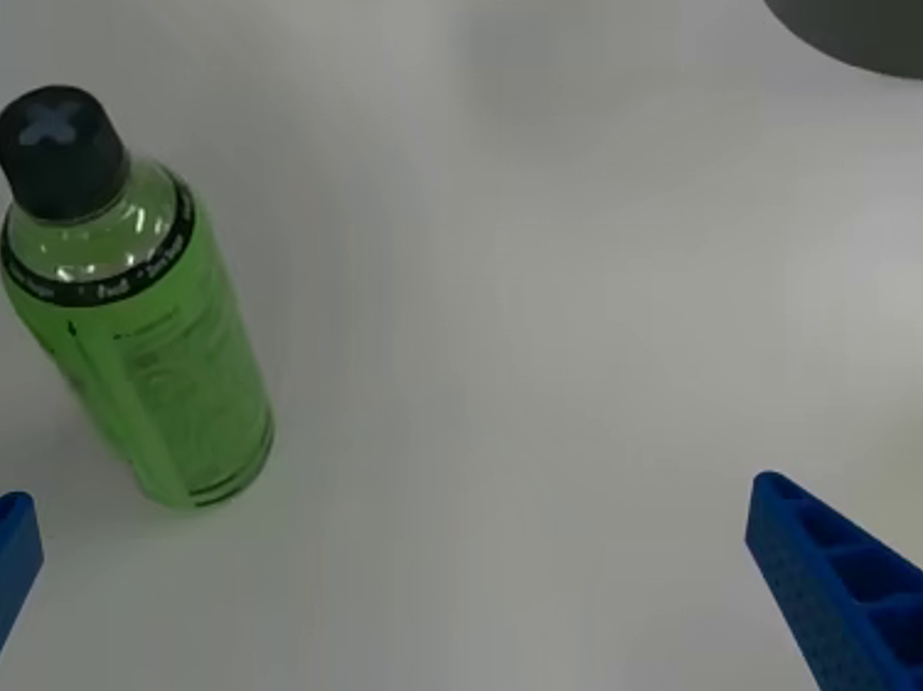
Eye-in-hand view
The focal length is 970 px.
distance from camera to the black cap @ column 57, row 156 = 9.5in
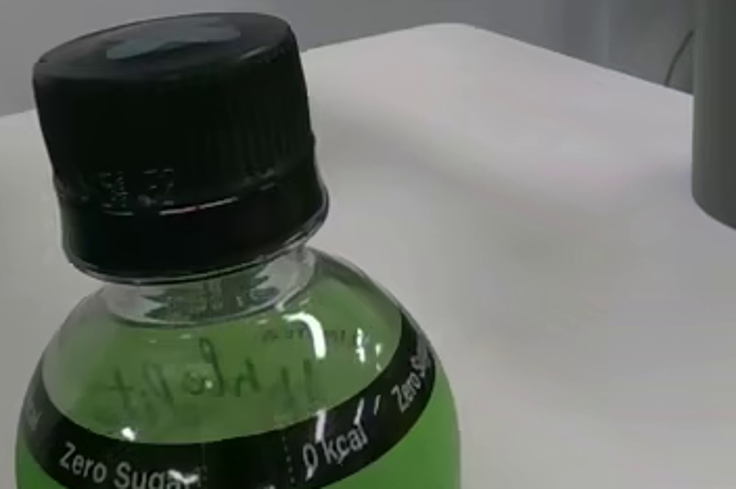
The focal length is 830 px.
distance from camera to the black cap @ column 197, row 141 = 3.3in
